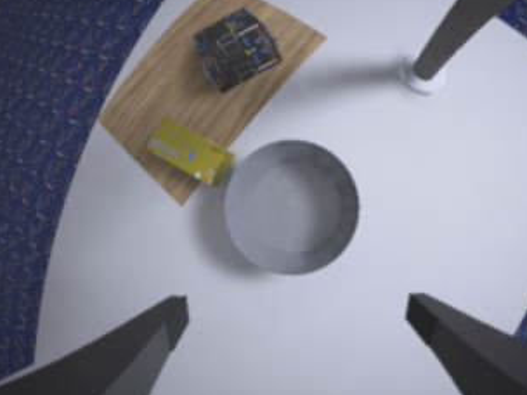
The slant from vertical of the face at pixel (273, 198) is 90 deg.
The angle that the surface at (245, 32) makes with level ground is 27 deg.
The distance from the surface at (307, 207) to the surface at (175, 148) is 25.4 cm.
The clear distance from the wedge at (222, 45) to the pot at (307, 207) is 15.6 cm.
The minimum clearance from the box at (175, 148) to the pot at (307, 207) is 4.4 cm.
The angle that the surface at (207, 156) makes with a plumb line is 90 deg.
